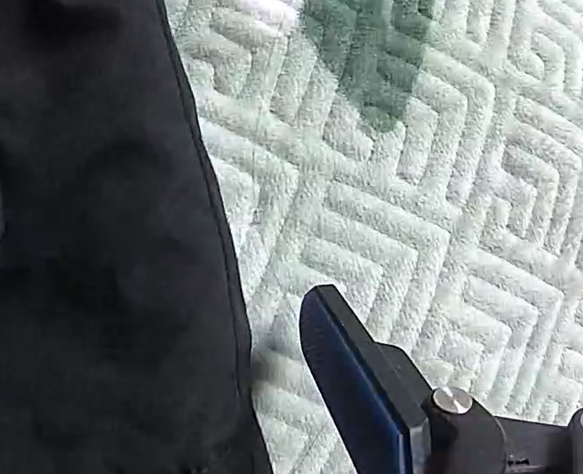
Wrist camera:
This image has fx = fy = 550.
Along the camera's viewing axis, the quilted pale green bedspread seen at (x=530, y=87) is 129 mm out.
From the viewpoint of this photo, pixel (x=494, y=130) is 126 mm away.
The distance from pixel (x=221, y=160) to the quilted pale green bedspread seen at (x=530, y=87) is 81 mm.
From the lens, pixel (x=484, y=245) is about 125 mm away.
Comparing pixel (x=552, y=150) and pixel (x=51, y=404), the more distant object is pixel (x=552, y=150).
The estimated depth of pixel (x=307, y=364) from the camera is 120 mm.
A string stretched from pixel (x=484, y=245) to pixel (x=51, y=404) would measure 103 mm.
The picture puts pixel (x=549, y=36) at a depth of 132 mm.
